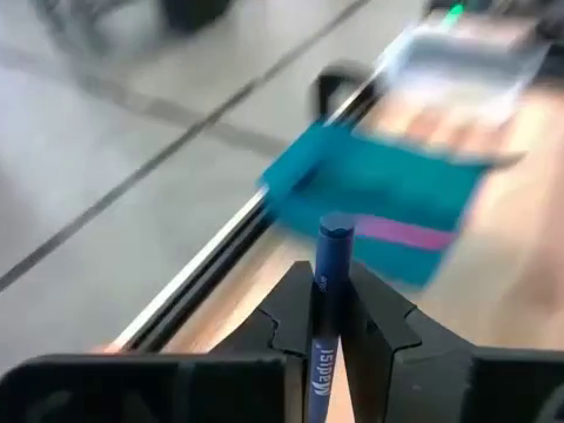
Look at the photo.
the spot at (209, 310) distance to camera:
0.36 m
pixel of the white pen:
white pen not visible
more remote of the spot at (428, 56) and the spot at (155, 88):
the spot at (155, 88)
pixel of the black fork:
not found
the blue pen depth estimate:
0.09 m
